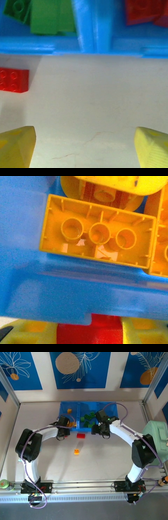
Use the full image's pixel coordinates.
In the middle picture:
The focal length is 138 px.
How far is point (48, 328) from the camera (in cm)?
6.2
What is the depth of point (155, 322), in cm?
6.7
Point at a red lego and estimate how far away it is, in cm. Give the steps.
Pixel: (90, 333)
Opposite edges: (56, 328), (122, 328)
Apparent span = 122 − 56 = 66 px
Physical span ≈ 3.3 cm
Depth = focal length × physical span / apparent span = 138 × 3.3 / 66 = 6.9 cm
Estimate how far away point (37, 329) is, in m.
0.072
